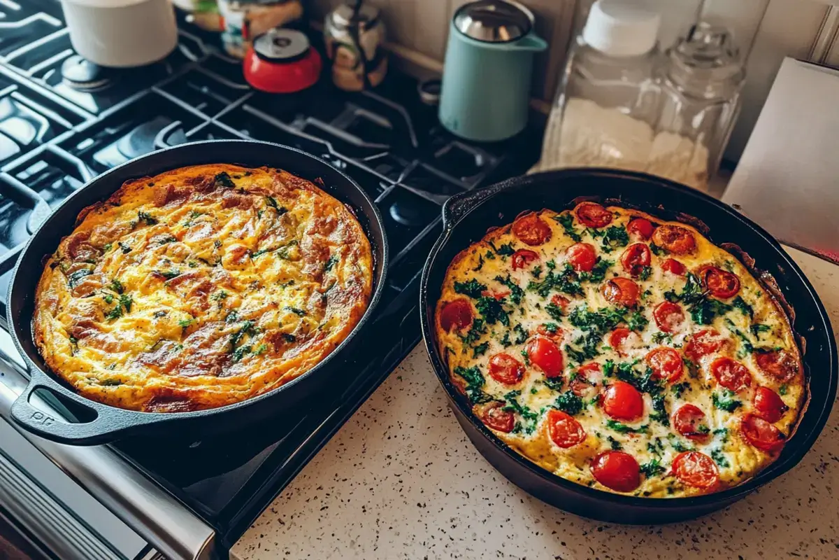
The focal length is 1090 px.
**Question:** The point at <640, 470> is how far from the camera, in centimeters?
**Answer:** About 81.0 centimeters from the camera.

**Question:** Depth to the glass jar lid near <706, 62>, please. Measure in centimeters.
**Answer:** About 97.4 centimeters from the camera.

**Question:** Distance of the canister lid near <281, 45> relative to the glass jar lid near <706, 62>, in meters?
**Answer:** It comes to 0.433 meters.

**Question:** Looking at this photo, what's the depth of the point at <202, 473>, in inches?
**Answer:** Around 32.8 inches.

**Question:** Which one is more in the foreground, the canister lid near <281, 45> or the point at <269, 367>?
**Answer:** That's the point at <269, 367>.

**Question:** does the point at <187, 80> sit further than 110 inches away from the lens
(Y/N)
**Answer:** N

